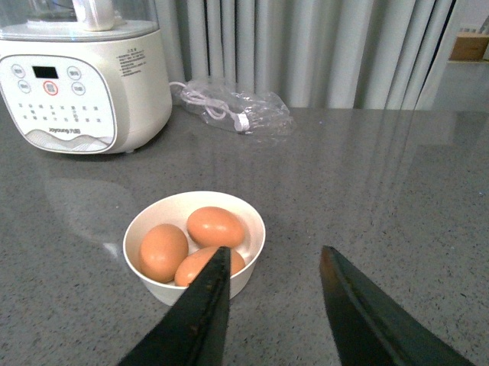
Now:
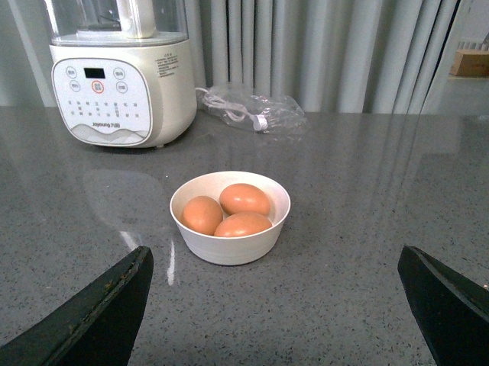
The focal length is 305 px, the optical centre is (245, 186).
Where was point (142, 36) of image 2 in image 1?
[100, 29]
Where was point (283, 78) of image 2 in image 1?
[267, 71]
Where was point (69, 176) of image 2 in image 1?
[23, 190]
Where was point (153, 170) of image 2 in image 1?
[119, 181]
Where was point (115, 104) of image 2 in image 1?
[73, 107]
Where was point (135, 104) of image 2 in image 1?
[96, 108]
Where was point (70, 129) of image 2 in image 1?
[24, 134]
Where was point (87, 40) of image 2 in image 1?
[35, 33]
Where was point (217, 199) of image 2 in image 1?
[183, 226]
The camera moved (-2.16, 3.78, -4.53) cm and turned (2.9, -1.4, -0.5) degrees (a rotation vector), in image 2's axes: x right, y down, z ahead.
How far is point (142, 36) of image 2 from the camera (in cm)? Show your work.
In image 1: (100, 29)
Lens distortion: small
With the camera's turn undone = (100, 29) rotated by (-2.9, 1.4, 0.5) degrees = (114, 48)
Shift in x = 114 - 142 = -28 px
Pixels from centre = 114 - 245 = -131 px
Depth = (focal length * move right - pixels from centre * move ahead) / shift = (305 * (-2.16) - (-131) * (-4.53)) / (-28) = (-658.8 - 593.43) / (-28) = -1252.23 / (-28) = 44.7 cm
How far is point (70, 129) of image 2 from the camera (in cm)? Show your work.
In image 1: (24, 134)
Lens distortion: small
With the camera's turn undone = (24, 134) rotated by (-2.9, 1.4, 0.5) degrees = (37, 149)
Shift in x = 37 - 70 = -33 px
Pixels from centre = 37 - 245 = -208 px
Depth = (focal length * move right - pixels from centre * move ahead) / shift = (305 * (-2.16) - (-208) * (-4.53)) / (-33) = (-658.8 - 942.24) / (-33) = -1601.04 / (-33) = 48.5 cm
